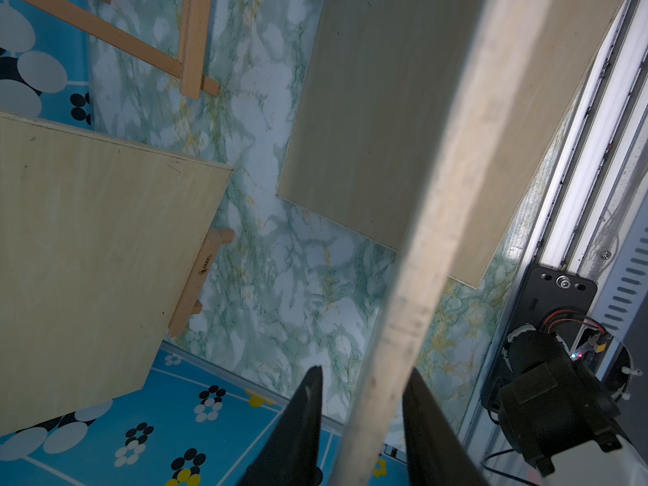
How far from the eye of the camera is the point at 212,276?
1.618 ft

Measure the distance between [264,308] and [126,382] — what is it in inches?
10.57

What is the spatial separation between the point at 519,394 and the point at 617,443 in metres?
0.072

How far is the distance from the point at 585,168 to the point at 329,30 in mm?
325

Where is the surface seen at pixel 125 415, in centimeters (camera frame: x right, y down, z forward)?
(-31.2, 25.7, 49.5)

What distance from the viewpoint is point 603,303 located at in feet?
0.905

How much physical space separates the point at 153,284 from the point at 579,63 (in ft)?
1.949

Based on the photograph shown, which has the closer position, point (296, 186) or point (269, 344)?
point (296, 186)

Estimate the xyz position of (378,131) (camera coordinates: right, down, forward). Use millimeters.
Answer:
(69, -129, 322)

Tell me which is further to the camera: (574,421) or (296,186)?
(296,186)

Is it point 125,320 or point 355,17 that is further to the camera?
point 125,320

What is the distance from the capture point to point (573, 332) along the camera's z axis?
0.281 metres

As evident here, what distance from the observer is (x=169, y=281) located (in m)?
0.460

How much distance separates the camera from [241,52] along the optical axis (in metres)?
0.376

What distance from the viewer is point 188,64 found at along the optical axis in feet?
1.189

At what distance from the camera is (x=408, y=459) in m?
0.086

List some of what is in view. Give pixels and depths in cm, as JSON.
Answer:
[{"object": "easel", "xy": [195, 282], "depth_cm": 47.8}]

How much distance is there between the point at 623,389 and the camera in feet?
0.952
